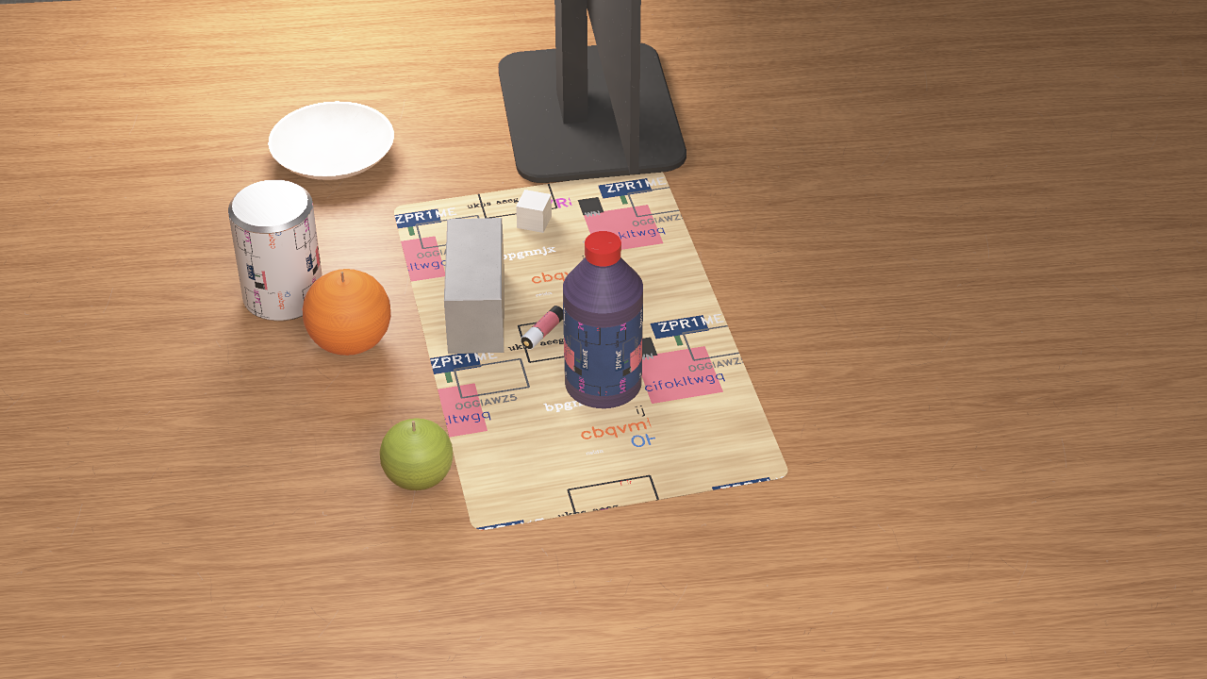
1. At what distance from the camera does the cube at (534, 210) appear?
185 centimeters.
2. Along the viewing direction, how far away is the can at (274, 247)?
171 centimeters.
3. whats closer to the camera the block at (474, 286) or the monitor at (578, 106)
The block.
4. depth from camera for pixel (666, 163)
193 centimeters.
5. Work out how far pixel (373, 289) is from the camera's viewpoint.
171 centimeters.
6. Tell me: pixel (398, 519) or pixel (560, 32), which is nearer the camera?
Pixel (398, 519).
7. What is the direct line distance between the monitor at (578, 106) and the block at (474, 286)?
33 centimeters.
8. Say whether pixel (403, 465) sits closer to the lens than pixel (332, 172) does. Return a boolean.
True
